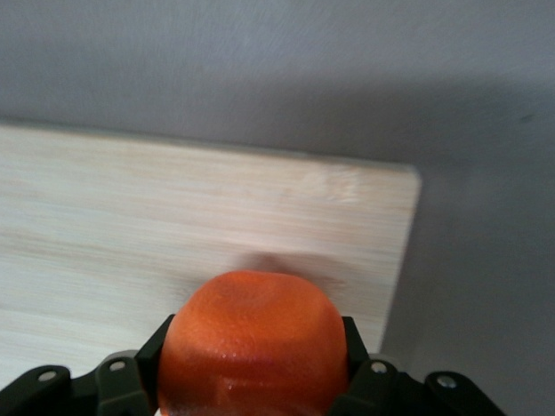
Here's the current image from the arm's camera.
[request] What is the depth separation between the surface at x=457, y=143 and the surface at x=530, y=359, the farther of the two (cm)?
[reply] approx. 3.3 centimetres
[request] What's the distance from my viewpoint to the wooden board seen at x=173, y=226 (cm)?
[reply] approx. 16.4 centimetres
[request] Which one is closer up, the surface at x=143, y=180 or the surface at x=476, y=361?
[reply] the surface at x=143, y=180
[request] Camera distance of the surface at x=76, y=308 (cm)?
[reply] approx. 19.3 centimetres
